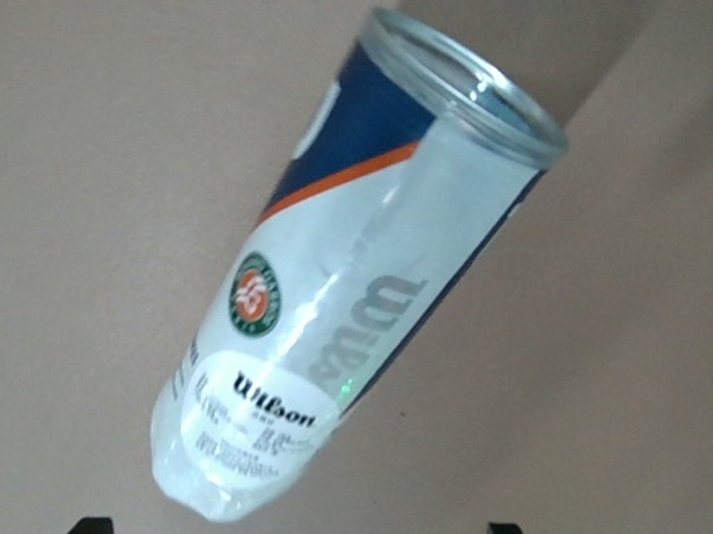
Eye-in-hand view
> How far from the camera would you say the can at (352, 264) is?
about 194 mm
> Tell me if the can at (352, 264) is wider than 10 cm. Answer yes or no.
no
